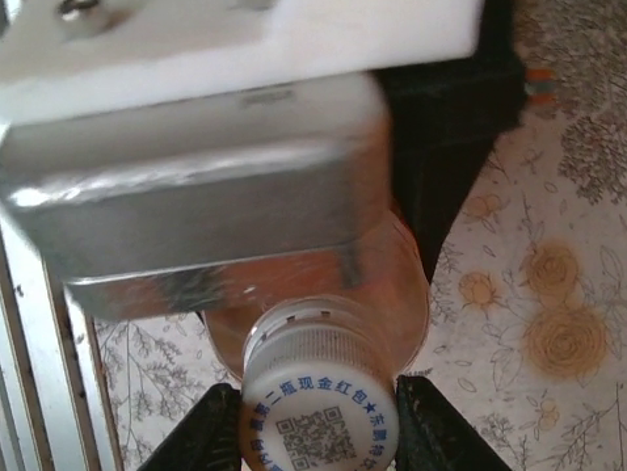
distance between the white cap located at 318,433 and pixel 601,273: 9.2 in
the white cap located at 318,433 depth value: 3.6 in
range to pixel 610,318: 10.8 in
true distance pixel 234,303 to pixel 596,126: 10.0 in
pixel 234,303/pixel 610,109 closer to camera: pixel 234,303
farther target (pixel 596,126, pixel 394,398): pixel 596,126
